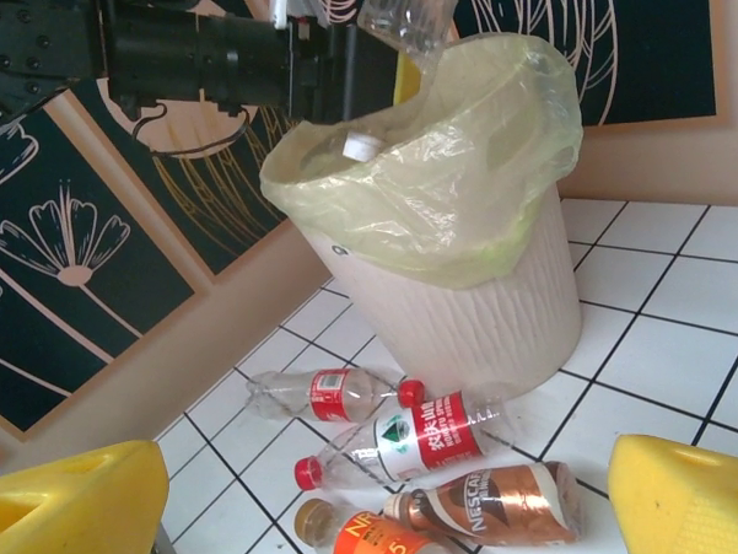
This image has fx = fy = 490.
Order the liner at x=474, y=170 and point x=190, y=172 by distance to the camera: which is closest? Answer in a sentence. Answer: Looking at the liner at x=474, y=170 and point x=190, y=172, the camera sits closer to the liner at x=474, y=170.
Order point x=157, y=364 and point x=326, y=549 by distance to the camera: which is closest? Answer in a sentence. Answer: Looking at point x=157, y=364 and point x=326, y=549, the camera sits closer to point x=326, y=549.
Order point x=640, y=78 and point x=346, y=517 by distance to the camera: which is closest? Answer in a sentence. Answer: Looking at point x=640, y=78 and point x=346, y=517, the camera sits closer to point x=346, y=517.
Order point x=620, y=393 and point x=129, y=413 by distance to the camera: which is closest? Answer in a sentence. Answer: Looking at point x=620, y=393 and point x=129, y=413, the camera sits closer to point x=620, y=393.
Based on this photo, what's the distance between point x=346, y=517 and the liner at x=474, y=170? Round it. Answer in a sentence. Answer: The segment joining point x=346, y=517 and the liner at x=474, y=170 has a length of 0.34 m.
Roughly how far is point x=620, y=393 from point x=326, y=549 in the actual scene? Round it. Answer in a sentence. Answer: The actual distance between point x=620, y=393 and point x=326, y=549 is close to 0.31 m.
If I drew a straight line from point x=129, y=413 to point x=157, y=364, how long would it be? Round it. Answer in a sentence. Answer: Between point x=129, y=413 and point x=157, y=364, the distance is 0.09 m.
